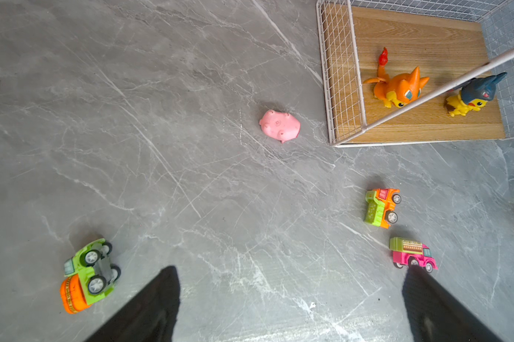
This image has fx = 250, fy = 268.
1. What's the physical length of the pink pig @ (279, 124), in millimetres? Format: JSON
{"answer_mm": 45}
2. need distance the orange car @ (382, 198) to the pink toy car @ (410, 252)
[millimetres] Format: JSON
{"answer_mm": 67}
